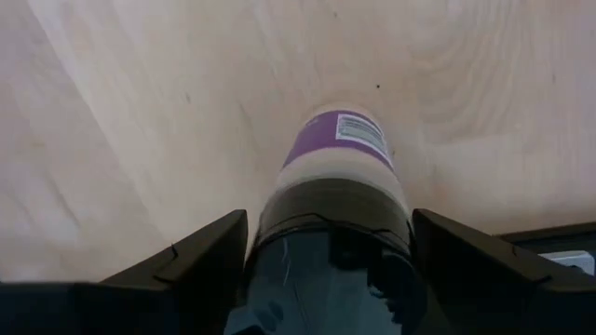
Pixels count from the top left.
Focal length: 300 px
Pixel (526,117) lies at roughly 15.2 cm from the camera.
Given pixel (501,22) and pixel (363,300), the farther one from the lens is pixel (501,22).
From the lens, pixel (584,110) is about 14.7 cm away.
